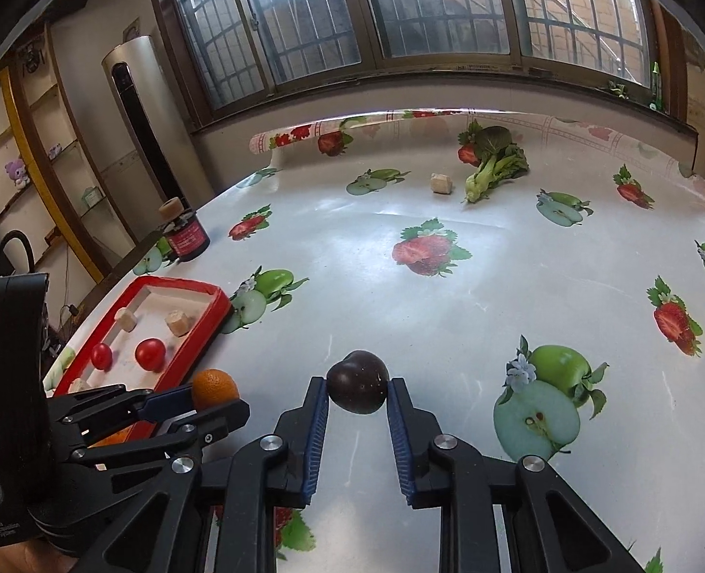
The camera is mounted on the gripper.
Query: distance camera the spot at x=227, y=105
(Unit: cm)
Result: 159.9
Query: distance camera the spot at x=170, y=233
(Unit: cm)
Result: 36.0
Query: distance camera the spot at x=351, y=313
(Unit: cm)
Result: 23.9
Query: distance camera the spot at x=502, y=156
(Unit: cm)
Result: 34.9
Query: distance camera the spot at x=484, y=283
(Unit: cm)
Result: 22.9
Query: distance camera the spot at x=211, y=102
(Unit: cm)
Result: 165.2
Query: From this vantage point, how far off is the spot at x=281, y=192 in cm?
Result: 47.7
